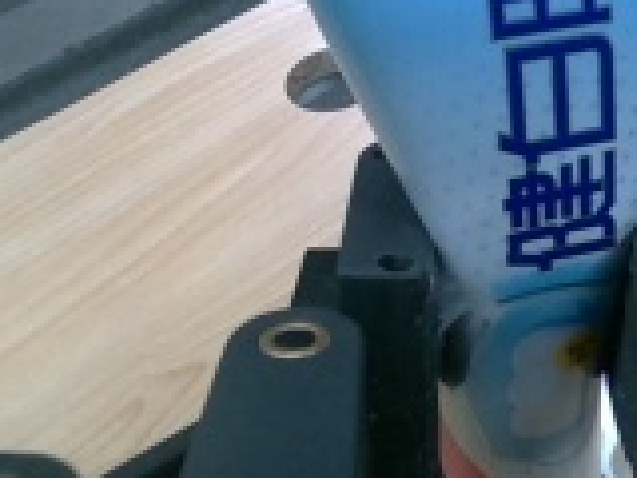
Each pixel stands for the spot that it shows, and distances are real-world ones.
Query: Tell me the distance between the point at (153, 396) and the point at (559, 117). Answer in a sentence.
Result: In the real scene, the point at (153, 396) and the point at (559, 117) are separated by 292 millimeters, point to point.
Query: farther from camera: the point at (153, 396) or the point at (559, 117)? Answer in a sentence.
Result: In terms of distance to the camera, between the point at (153, 396) and the point at (559, 117) the larger belongs to the point at (153, 396).
Query: camera distance: the point at (1, 352) less than the point at (535, 77)? Answer yes or no.
Result: no
Query: Report the depth value at the point at (583, 256). Answer in a sentence.
Result: Measured from the camera, the point at (583, 256) is 83 millimeters away.
